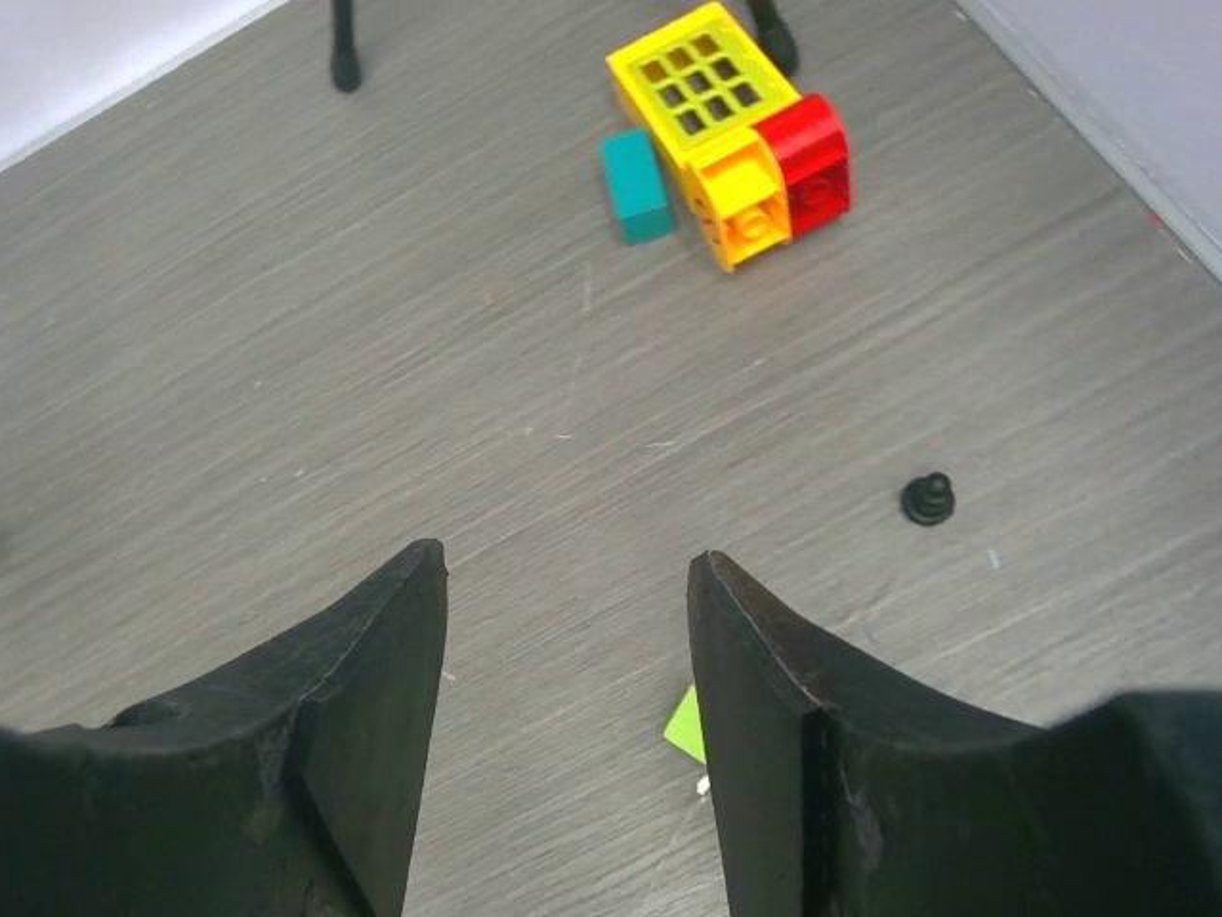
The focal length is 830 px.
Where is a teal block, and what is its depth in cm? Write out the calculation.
Location: (638, 191)
Edge pixels: (622, 133), (649, 239)
Size in pixels = sqrt((649 - 622)**2 + (239 - 133)**2) = 109 px
True size ~ 5.5 cm
Depth = focal length * true size / size in pixels = 830 * 5.5 / 109 = 41.9 cm
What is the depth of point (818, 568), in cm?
35.3
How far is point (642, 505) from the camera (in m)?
0.379
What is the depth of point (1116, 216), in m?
0.370
